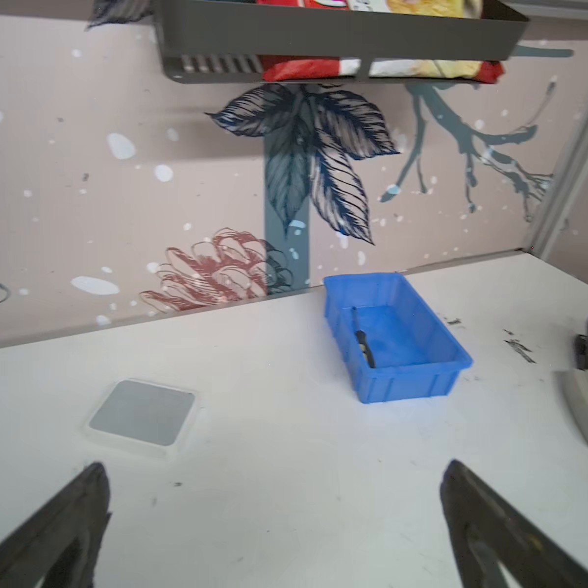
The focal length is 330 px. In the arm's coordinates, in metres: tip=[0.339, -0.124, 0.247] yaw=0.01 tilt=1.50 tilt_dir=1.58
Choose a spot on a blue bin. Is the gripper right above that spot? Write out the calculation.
Blue bin: at (407, 339)
Where the gripper would land: below the image
Offset right in the image ≈ 0.203 m
Offset up in the image ≈ 0.329 m
Image right, in the arm's axes = (cos(yaw), sin(yaw)) = (cos(0.01), sin(0.01)) = (1.000, 0.010)
Image up, in the arm's axes = (-sin(yaw), cos(yaw)) = (-0.010, 1.000)
Move = offset right * image right + offset up * image up = 0.203 * (1.000, 0.010) + 0.329 * (-0.010, 1.000) = (0.200, 0.331) m
Target = tip + move = (0.339, -0.124) + (0.200, 0.331) = (0.539, 0.207) m
Length of the move = sqrt(0.200^2 + 0.331^2) = 0.387 m
Lined up (within 0.02 m)? 0.387 >= 0.02, so no
